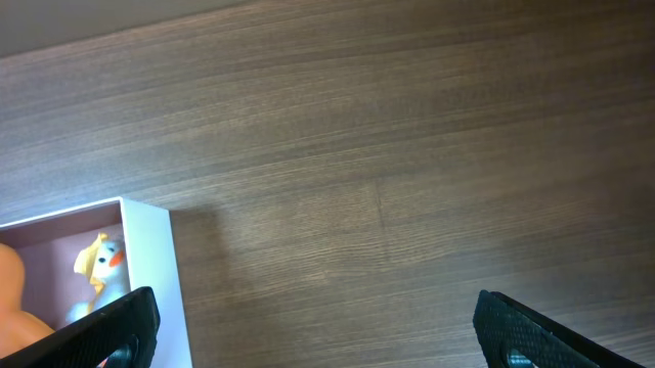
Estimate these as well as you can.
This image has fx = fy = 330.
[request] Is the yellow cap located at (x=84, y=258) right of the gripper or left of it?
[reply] Left, as far as I can tell.
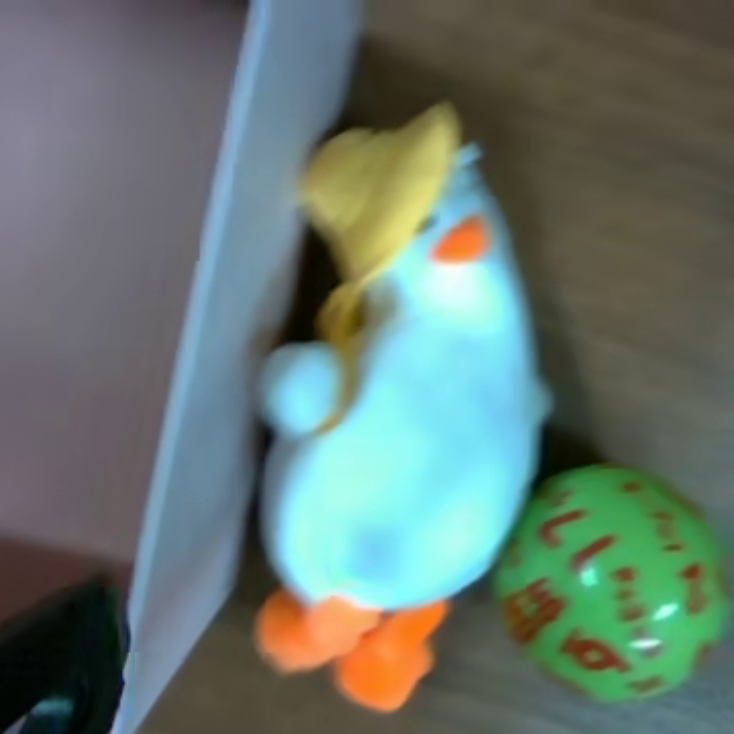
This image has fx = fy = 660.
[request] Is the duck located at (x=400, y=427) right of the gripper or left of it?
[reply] Left, as far as I can tell.
